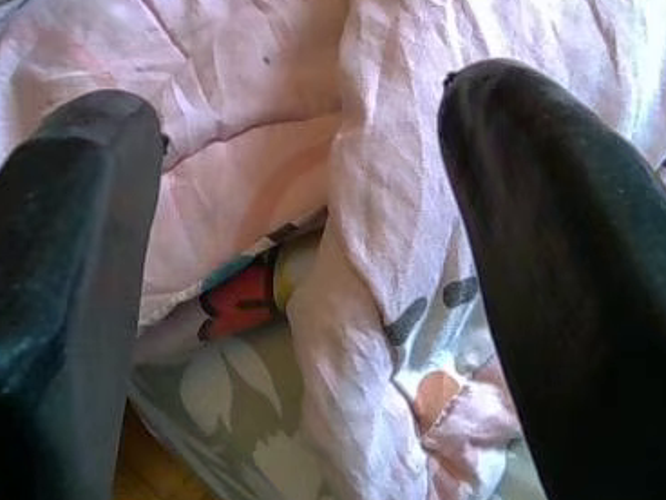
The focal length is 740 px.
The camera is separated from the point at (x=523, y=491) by 298 mm.
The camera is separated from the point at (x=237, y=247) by 290 mm.
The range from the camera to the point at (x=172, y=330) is 314 mm.
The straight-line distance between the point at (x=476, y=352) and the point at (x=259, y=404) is 107 mm.
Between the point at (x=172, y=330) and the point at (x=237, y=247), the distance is 53 mm.
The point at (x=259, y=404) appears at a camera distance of 338 mm.
